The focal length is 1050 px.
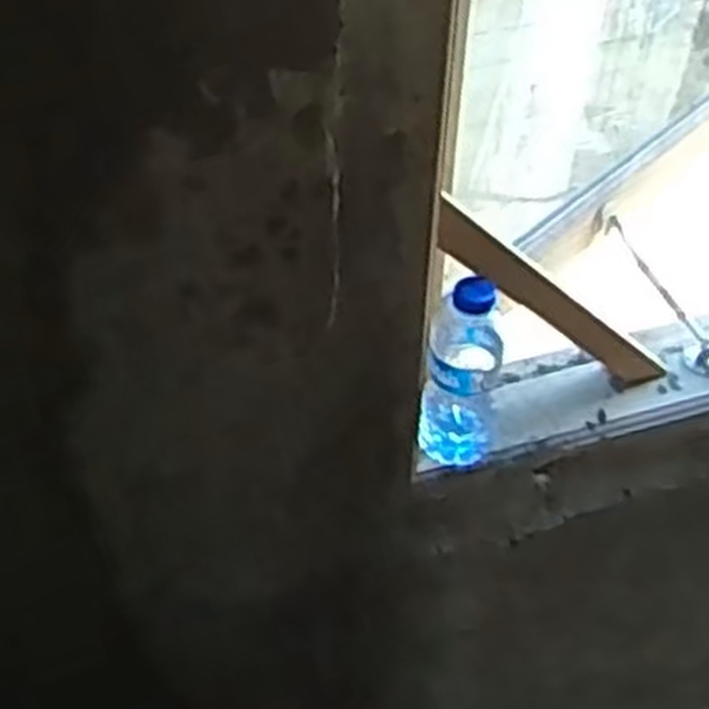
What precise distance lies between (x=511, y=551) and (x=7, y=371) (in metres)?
0.487

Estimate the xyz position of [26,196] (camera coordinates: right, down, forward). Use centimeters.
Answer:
(-17.2, -8.3, 53.3)

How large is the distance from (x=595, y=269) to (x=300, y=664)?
1.520 ft

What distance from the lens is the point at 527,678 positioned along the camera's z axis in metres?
1.057

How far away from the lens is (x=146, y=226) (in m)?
0.573

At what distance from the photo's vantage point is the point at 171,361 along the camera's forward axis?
0.648 meters

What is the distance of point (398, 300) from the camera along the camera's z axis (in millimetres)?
703

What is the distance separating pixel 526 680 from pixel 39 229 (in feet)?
2.359

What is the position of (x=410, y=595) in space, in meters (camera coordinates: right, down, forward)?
(0.046, 0.204, 0.923)

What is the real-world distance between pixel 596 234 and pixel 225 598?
506 mm

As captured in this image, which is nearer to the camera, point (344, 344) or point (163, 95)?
point (163, 95)

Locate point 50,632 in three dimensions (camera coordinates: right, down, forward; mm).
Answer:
(-229, 207, 789)

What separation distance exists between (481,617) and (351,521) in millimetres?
226

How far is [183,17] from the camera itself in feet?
1.639

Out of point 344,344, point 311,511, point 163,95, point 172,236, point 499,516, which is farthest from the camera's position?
point 499,516

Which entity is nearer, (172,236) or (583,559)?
(172,236)

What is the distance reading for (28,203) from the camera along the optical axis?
53.6cm

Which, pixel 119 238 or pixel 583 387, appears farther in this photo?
pixel 583 387

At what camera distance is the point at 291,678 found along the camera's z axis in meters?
0.953

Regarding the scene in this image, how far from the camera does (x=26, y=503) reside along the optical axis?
67.9 cm

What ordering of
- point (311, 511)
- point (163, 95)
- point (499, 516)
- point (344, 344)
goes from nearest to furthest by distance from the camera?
1. point (163, 95)
2. point (344, 344)
3. point (311, 511)
4. point (499, 516)

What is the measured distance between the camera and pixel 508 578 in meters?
0.950

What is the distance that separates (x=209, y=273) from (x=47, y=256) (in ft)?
0.318
